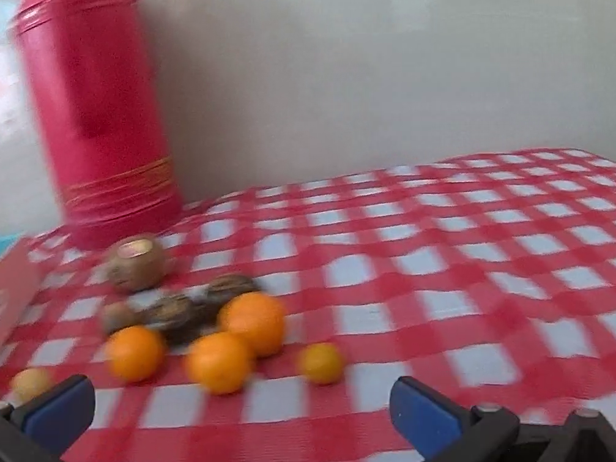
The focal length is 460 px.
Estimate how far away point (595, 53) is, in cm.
47.3
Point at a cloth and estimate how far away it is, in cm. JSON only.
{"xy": [542, 283], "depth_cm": 25.7}
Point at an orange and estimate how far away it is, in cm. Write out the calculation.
Pixel: (253, 316)
Edge pixels: (232, 299), (283, 340)
Size in pixels = sqrt((283 - 232)^2 + (340 - 299)^2) = 65 px
Actual size: about 3.7 cm
Distance from the camera = focal length * actual size / size in pixels = 460 * 3.7 / 65 = 26.2 cm
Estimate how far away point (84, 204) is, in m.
0.47
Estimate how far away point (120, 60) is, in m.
0.42
